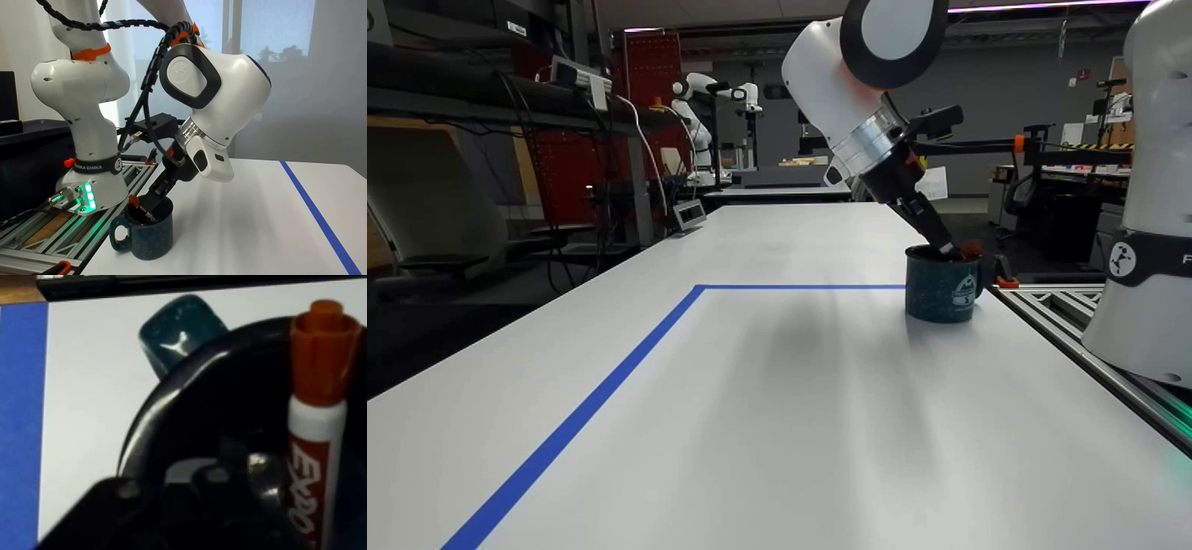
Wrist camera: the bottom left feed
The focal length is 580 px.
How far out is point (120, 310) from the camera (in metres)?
0.277

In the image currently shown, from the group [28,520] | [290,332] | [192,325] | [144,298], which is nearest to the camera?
[290,332]

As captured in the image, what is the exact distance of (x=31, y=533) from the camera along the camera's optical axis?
25.4 cm

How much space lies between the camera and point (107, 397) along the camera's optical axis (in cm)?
26.6

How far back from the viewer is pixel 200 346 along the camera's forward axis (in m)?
0.170

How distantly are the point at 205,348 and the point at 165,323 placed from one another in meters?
0.028

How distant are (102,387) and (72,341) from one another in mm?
28

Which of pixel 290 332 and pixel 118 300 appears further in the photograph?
pixel 118 300

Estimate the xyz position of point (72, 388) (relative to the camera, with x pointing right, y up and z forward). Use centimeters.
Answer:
(-5.0, 1.1, 26.9)

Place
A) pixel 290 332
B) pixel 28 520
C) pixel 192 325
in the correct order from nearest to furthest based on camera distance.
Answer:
pixel 290 332, pixel 192 325, pixel 28 520

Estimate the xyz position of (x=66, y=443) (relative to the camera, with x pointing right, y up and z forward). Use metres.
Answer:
(-0.052, -0.013, 0.262)

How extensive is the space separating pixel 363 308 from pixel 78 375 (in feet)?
0.444

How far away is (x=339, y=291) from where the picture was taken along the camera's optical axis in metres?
0.268

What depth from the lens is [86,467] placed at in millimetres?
258

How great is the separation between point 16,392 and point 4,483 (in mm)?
42

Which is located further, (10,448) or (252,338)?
(10,448)

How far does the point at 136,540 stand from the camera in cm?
11.5

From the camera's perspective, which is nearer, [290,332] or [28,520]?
[290,332]

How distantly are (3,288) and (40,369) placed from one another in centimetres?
7.4

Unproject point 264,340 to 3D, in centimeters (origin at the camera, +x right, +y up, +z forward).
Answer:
(2.4, 2.1, 16.6)

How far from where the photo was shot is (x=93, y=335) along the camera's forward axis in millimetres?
275

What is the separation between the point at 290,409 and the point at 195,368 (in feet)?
0.099

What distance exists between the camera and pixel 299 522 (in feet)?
0.600
